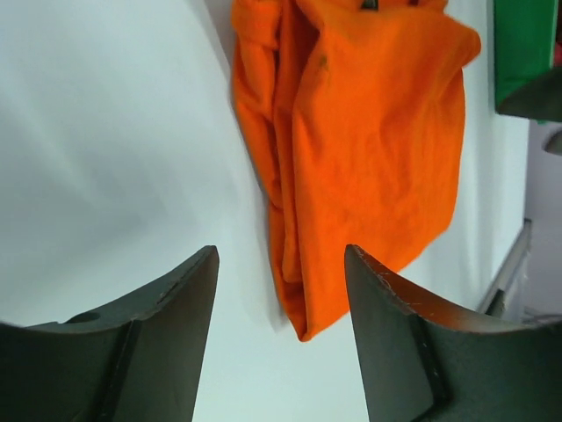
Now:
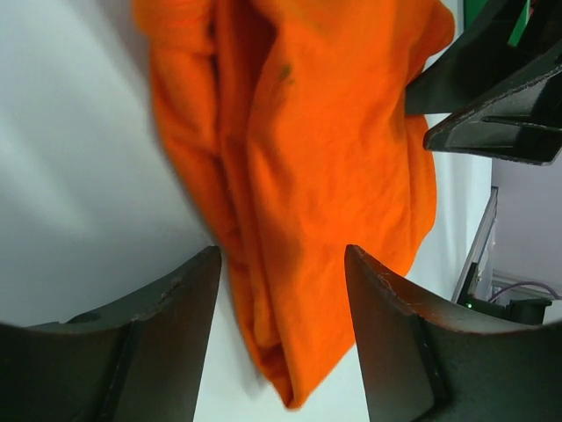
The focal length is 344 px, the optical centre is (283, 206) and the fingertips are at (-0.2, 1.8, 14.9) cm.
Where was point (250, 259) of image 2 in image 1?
[285, 204]
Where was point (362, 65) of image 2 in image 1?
[385, 71]
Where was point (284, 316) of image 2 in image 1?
[307, 253]
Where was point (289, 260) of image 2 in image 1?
[314, 208]
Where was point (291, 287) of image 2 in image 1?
[314, 231]
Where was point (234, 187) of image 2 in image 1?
[279, 145]
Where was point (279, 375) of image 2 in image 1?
[298, 311]
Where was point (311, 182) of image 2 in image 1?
[336, 152]
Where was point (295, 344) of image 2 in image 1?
[312, 280]
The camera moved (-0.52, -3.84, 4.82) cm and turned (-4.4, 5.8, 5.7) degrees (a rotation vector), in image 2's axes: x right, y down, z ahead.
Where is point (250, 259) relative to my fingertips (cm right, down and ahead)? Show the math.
In image 1: (285, 204)
Lens distortion: small
With the camera's turn undone = (285, 204) rotated by (4.4, -5.8, -5.7) degrees = (249, 179)
Disparity in y = 179 − 259 = -80 px
Pixels from centre = 179 − 206 = -27 px
Depth = (focal length × move down − pixels from centre × move ahead) ÷ disparity = (344 × (-3.84) − (-27) × 4.82) ÷ (-80) = (-1320.96 − (-130.14)) ÷ (-80) = -1190.82 ÷ (-80) = 14.9 cm
Right of the camera = (x − centre x) × depth ÷ focal length = (250 − 283) × 14.9 ÷ 344 = -1.4 cm
Down from the camera = (y − centre y) × depth ÷ focal length = (259 − 206) × 14.9 ÷ 344 = 2.3 cm
From the fingertips = (right, down, depth) − fingertips = (-1.4, 2.3, 14.9) − (-0.2, 1.8, 14.9) = (-1.2, 0.5, 0.0) cm
Between the fingers? yes
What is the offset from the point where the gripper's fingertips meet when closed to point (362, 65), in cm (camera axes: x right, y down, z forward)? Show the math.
In image 1: (385, 71)
Lens distortion: small
With the camera's turn undone = (385, 71) rotated by (4.4, -5.8, -5.7) degrees = (336, 35)
Disparity in y = 35 − 65 = -30 px
Pixels from centre = 35 − 206 = -171 px
Depth = (focal length × move down − pixels from centre × move ahead) ÷ disparity = (344 × (-3.84) − (-171) × 4.82) ÷ (-30) = (-1320.96 − (-824.22)) ÷ (-30) = -496.74 ÷ (-30) = 16.6 cm
Right of the camera = (x − centre x) × depth ÷ focal length = (362 − 283) × 16.6 ÷ 344 = 3.8 cm
Down from the camera = (y − centre y) × depth ÷ focal length = (65 − 206) × 16.6 ÷ 344 = -6.8 cm
From the fingertips = (right, down, depth) − fingertips = (3.8, -6.8, 16.6) − (-0.2, 1.8, 14.9) = (4.0, -8.6, 1.7) cm
Between the fingers? no
